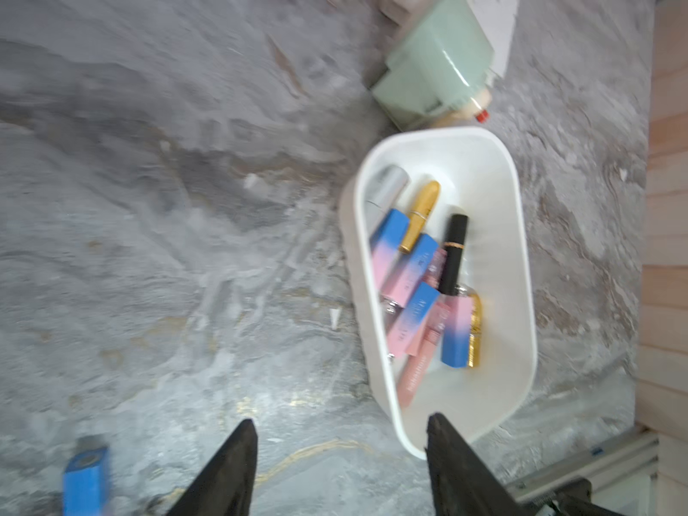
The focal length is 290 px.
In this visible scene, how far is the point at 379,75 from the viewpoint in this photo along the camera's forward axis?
27.2cm

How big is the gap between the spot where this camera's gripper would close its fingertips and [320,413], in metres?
0.186

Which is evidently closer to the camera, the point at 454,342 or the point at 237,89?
the point at 237,89

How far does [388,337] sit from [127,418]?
207mm

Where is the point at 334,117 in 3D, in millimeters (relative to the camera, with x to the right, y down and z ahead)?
(-8, -115, 257)

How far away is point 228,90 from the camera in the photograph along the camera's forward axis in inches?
8.78

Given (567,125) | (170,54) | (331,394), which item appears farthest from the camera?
(567,125)

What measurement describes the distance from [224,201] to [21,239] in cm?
12.1

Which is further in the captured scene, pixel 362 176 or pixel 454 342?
pixel 454 342

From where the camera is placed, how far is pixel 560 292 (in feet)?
1.292

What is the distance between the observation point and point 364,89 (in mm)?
267

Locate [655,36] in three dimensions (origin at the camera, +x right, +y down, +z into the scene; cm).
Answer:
(53.2, -35.5, 50.5)

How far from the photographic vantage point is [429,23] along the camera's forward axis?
0.626 feet

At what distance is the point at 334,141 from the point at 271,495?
0.960 ft

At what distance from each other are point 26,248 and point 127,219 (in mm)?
56

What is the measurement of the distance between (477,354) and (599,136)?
355 millimetres

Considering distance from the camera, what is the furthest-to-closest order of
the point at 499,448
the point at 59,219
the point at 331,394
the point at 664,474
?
the point at 664,474
the point at 499,448
the point at 331,394
the point at 59,219

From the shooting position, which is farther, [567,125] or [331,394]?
[567,125]

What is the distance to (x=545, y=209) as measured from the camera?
0.374 m

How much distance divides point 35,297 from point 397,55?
0.944 ft

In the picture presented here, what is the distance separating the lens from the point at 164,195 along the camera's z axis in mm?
208

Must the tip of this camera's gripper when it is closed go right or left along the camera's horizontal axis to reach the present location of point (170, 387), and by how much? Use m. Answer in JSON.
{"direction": "left", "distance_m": 0.128}

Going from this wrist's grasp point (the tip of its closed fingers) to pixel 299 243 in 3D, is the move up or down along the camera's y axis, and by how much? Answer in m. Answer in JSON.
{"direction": "up", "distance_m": 0.064}

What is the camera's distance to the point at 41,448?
18.4cm

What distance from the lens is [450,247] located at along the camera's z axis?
0.295 m

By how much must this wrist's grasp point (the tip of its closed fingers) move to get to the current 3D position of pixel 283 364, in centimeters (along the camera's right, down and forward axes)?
(-5.1, 3.3, 15.1)

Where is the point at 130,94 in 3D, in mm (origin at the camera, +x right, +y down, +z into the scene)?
(-146, -104, 199)
